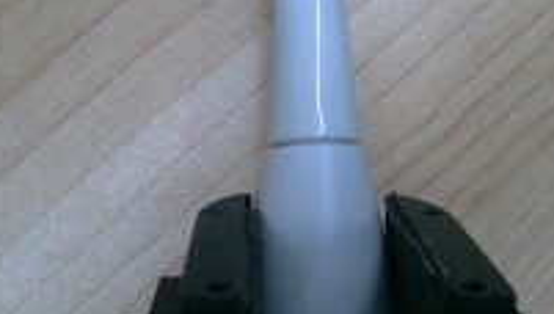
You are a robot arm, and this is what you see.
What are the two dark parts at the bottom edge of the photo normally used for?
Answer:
Gripping and holding objects
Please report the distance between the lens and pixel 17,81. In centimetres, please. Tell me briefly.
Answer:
Judging by eye, pixel 17,81 is 11.2 cm from the camera.
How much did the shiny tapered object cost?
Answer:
The photo can't tell us what it cost.
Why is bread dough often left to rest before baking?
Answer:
Resting gives the yeast time to produce gas, so the dough rises and the bread turns out lighter.
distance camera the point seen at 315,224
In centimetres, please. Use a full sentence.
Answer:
From the lens, the point seen at 315,224 is about 8.8 cm away.
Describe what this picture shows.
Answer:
A smooth, glossy, pale grey-blue tapered object sits between two black gripper jaws above a light wood-grain surface.
